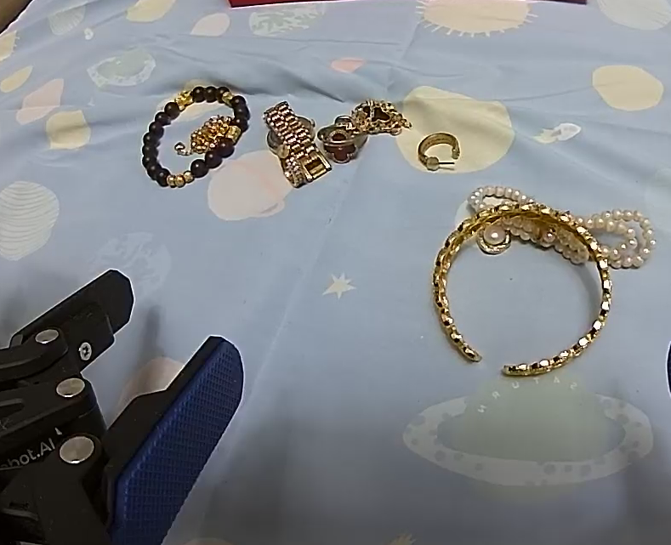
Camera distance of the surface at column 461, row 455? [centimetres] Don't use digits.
fifteen centimetres

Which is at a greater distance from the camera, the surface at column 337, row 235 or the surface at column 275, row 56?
the surface at column 275, row 56

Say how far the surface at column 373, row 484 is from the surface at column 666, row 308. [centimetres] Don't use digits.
eleven centimetres

